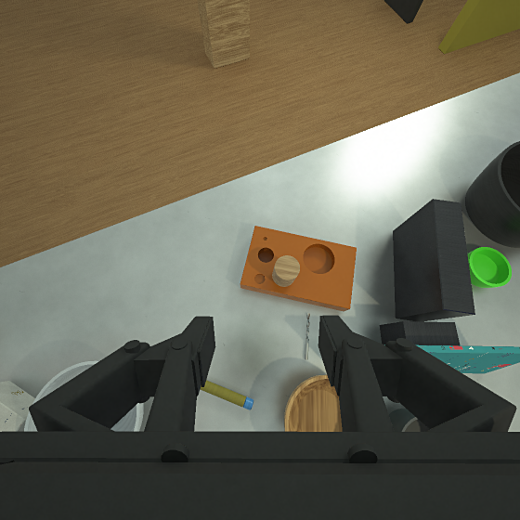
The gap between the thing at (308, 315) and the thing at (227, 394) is 7.3 centimeters.
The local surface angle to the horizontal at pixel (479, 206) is 78 degrees.
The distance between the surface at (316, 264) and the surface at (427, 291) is 12.2 centimeters.
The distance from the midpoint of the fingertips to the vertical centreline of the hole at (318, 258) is 12.3 centimeters.
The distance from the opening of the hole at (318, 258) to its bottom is 1.1 centimeters.
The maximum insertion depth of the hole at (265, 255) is 1.7 centimeters.
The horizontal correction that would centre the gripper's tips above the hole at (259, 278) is 7.0 centimeters.
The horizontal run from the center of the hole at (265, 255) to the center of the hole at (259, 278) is 3.2 centimeters.
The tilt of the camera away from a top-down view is 19 degrees.
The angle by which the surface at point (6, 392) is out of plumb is 0 degrees.
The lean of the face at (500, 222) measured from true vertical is 9 degrees.
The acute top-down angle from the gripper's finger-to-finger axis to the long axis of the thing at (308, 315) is 83 degrees.
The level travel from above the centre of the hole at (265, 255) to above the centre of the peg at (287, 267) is 3.4 centimeters.
